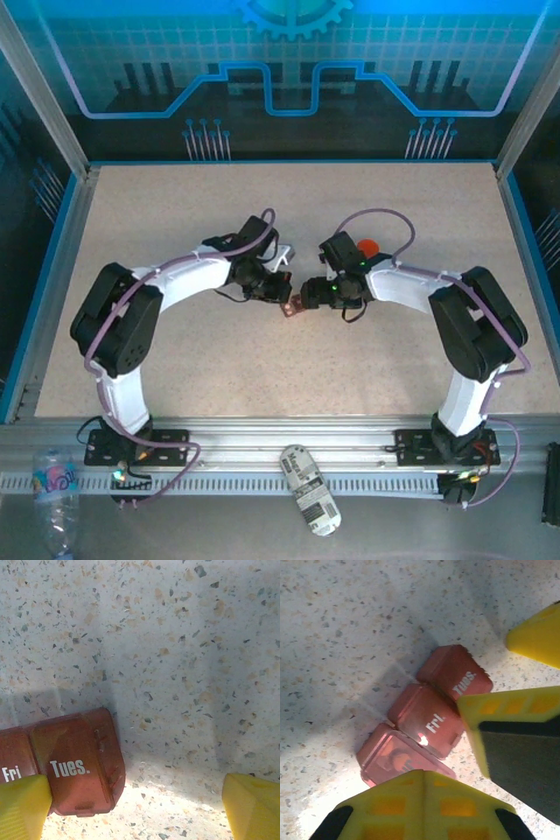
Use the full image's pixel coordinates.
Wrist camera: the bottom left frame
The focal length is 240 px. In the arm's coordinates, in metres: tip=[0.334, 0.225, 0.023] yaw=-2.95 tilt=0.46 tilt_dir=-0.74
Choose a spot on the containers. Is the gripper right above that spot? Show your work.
Containers: pixel (74, 769)
Where the gripper would land: (143, 773)
Gap right in the picture ≈ -0.021 m
Gap up in the picture ≈ 0.009 m
Picture right, in the arm's axes = (cos(yaw), sin(yaw)) = (cos(-2.95), sin(-2.95)) = (-0.982, -0.190)
Picture up, in the arm's axes = (-sin(yaw), cos(yaw)) = (0.190, -0.982)
Move = gap right × picture right + gap up × picture up = -0.021 × (-0.982, -0.190) + 0.009 × (0.190, -0.982) = (0.022, -0.005) m
Target = tip + move = (0.334, 0.225) + (0.022, -0.005) = (0.356, 0.220) m
Length of the move = √(0.022² + (-0.005)²) = 0.023 m
Lined up (within 0.02 m)? 0.023 ≥ 0.02, so no
